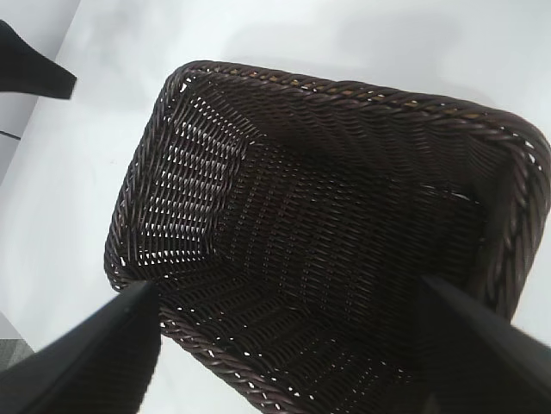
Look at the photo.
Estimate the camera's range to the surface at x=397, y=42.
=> Its depth is about 0.374 m.
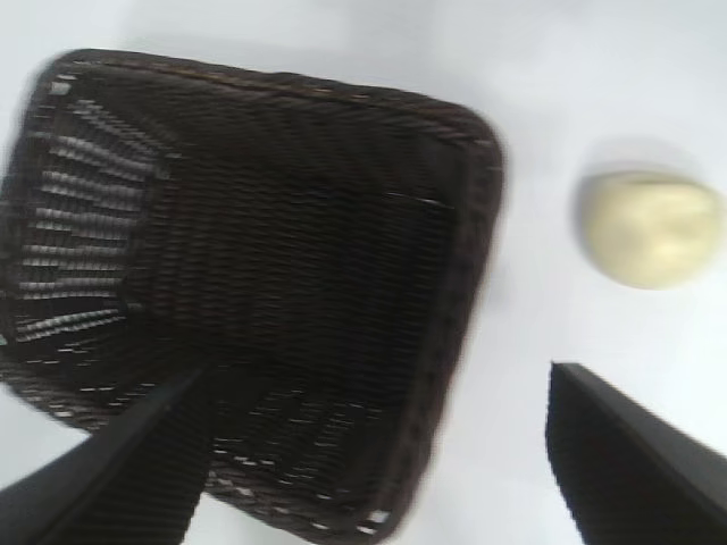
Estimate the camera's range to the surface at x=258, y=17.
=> Its depth is about 0.411 m.
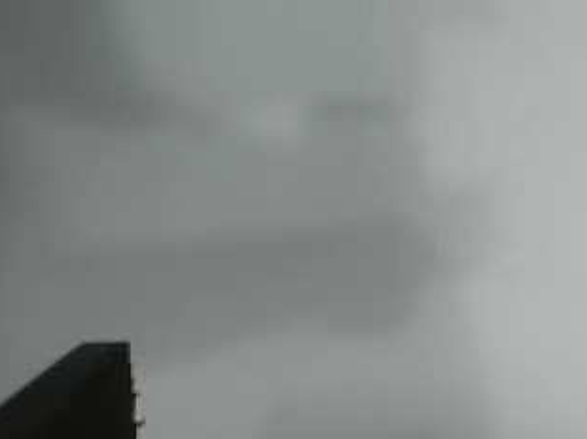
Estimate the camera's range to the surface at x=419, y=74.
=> Its depth is about 0.247 m.
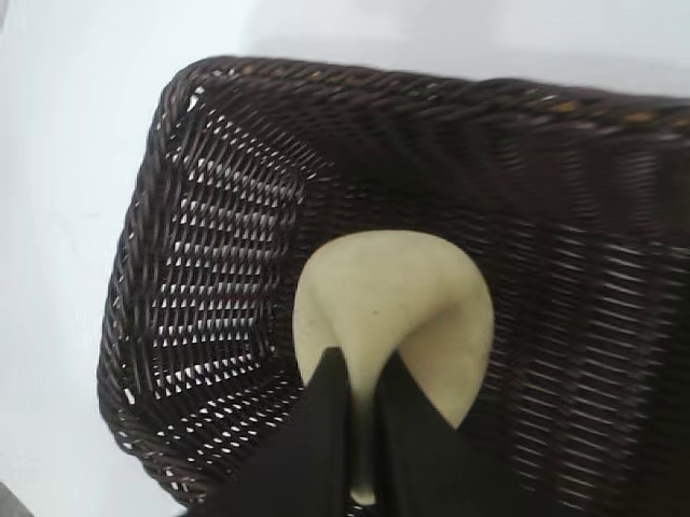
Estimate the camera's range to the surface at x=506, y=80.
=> Its depth is about 0.181 m.
